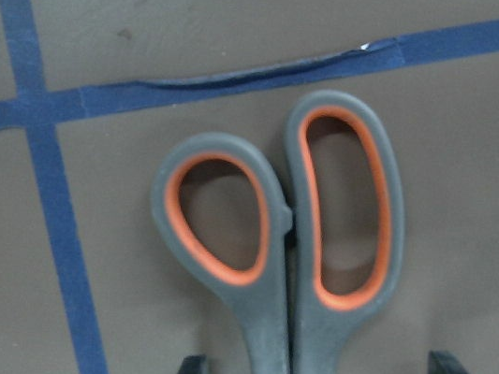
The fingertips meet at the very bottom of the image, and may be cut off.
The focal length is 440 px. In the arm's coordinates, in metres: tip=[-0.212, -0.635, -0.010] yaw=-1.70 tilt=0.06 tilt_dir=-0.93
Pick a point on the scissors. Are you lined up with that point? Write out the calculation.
Scissors: pixel (310, 321)
Where the gripper would land: (316, 371)
Error right in the image ≈ -0.004 m
Error up in the image ≈ 0.024 m
Image right, in the arm's axes = (cos(yaw), sin(yaw)) = (cos(-1.70), sin(-1.70)) = (-0.129, -0.992)
Image up, in the arm's axes = (-sin(yaw), cos(yaw)) = (0.992, -0.129)
Move = error right × image right + error up × image up = -0.004 × (-0.129, -0.992) + 0.024 × (0.992, -0.129) = (0.024, 0.001) m
Target = tip + move = (-0.212, -0.635) + (0.024, 0.001) = (-0.188, -0.634) m
Distance to move = √(0.024² + 0.001²) = 0.024 m
Lined up (within 0.02 m)? 0.024 ≥ 0.02, so no
